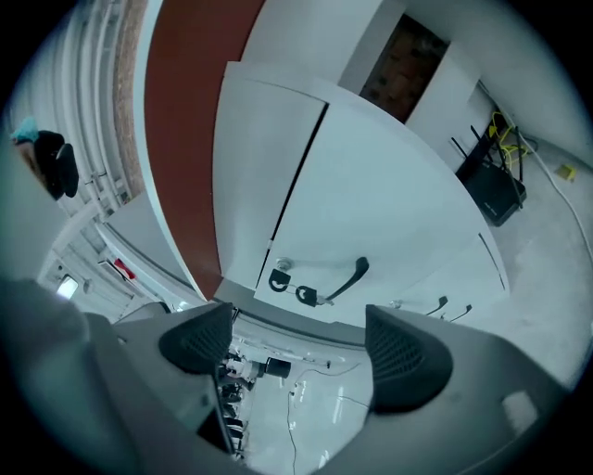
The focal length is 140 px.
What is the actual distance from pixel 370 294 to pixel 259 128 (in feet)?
0.768

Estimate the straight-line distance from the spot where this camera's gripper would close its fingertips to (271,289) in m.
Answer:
0.127

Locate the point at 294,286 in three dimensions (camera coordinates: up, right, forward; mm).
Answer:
(-69, 0, 202)

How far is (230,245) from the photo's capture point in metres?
0.183

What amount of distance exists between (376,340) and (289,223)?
0.376ft

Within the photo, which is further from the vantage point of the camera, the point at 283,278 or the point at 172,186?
the point at 283,278

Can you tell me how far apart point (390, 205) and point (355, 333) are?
60.2 centimetres

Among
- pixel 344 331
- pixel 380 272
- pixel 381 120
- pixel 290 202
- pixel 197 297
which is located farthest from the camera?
pixel 344 331

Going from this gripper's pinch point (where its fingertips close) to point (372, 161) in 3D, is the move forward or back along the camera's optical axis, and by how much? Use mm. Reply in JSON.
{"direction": "back", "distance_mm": 24}

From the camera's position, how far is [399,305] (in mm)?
192

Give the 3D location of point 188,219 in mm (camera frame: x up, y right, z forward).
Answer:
(19, -102, 116)

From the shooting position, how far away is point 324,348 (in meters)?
0.445

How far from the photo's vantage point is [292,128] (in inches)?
3.21

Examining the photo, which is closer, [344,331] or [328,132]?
[328,132]

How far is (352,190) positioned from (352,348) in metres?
0.628

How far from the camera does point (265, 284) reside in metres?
0.218

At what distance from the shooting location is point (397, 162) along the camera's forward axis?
0.078 meters

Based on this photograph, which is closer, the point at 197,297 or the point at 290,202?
the point at 290,202

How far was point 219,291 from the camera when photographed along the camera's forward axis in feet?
1.430

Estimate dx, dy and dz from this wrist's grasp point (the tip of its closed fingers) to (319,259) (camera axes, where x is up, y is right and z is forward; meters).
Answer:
(0.031, 0.035, 0.050)

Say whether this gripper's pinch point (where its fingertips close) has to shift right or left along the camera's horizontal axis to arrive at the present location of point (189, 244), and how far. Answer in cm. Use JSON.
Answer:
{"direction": "left", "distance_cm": 10.6}

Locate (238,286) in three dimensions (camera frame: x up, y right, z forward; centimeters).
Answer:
(-16.8, -20.1, 47.5)

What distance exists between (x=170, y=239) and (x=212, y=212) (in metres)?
0.058

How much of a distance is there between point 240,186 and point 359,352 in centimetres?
70.4

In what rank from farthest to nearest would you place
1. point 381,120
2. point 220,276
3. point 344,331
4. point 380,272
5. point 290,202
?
point 344,331 → point 220,276 → point 380,272 → point 290,202 → point 381,120

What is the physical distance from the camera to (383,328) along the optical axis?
6.2 cm

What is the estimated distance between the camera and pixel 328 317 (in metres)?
0.265
